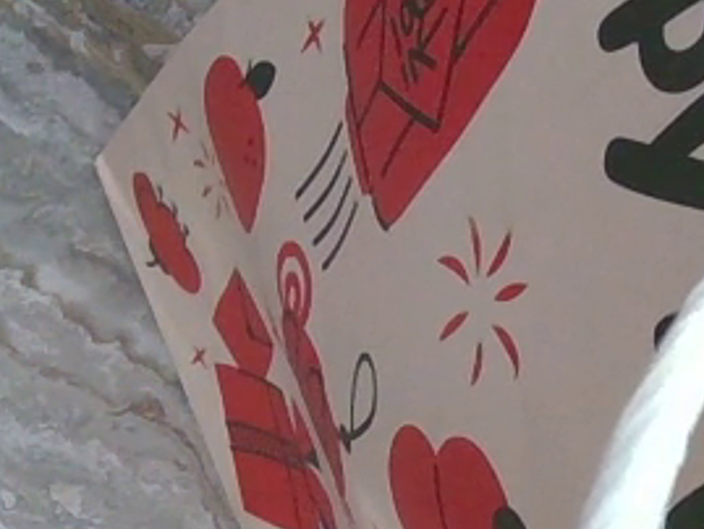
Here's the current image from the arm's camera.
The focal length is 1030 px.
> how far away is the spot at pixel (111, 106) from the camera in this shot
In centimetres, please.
~33.1 centimetres
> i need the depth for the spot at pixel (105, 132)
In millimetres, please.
~328 millimetres
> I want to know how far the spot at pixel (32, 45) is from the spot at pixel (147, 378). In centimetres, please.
~10.6 centimetres
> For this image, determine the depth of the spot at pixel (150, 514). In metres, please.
~0.304 metres
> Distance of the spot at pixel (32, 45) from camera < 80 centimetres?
yes
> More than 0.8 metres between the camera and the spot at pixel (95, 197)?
no
